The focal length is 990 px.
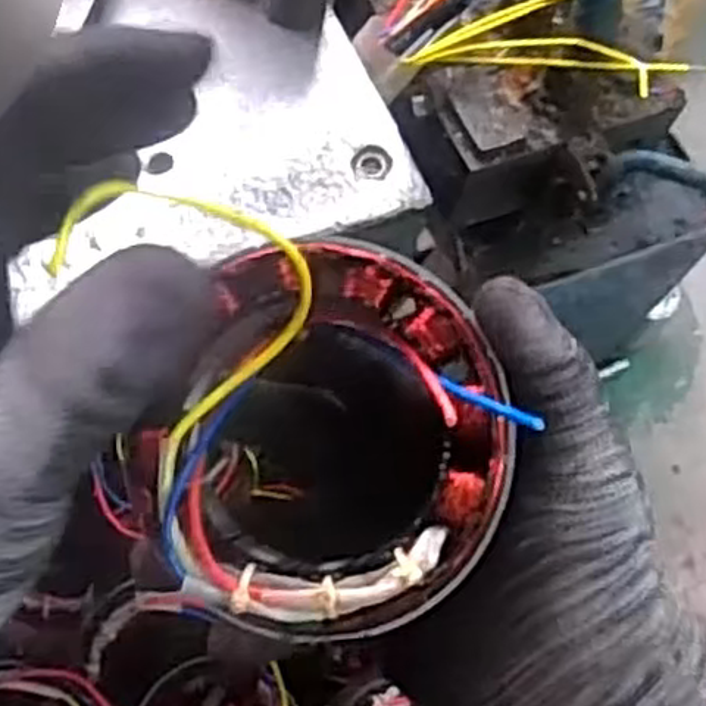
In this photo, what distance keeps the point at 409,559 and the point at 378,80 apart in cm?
38.4

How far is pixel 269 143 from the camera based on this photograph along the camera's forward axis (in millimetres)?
480

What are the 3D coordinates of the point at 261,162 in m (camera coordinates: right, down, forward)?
(-0.045, -0.094, 0.475)

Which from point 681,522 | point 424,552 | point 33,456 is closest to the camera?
point 33,456

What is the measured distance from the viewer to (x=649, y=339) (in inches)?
37.78

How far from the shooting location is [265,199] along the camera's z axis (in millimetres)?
466

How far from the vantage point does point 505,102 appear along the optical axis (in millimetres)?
609

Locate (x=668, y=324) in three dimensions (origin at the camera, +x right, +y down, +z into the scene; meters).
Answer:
(0.298, -0.030, 0.977)

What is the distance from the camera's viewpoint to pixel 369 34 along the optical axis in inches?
23.49

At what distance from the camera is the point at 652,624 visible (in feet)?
0.99

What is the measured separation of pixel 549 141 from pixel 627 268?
0.15 m

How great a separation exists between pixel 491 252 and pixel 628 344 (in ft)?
0.96

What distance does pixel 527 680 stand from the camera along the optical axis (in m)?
0.31

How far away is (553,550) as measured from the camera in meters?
0.30

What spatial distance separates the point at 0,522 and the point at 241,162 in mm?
313

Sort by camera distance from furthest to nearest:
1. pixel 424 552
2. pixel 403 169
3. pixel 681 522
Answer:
pixel 681 522 → pixel 403 169 → pixel 424 552

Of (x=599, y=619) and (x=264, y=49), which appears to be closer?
(x=599, y=619)

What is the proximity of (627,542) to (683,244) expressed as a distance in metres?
0.47

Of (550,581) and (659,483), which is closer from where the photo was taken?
(550,581)

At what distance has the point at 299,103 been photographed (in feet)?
1.61

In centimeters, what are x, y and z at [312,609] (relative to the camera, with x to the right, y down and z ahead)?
(-1.2, 7.1, 28.5)

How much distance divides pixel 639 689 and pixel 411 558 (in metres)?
0.08
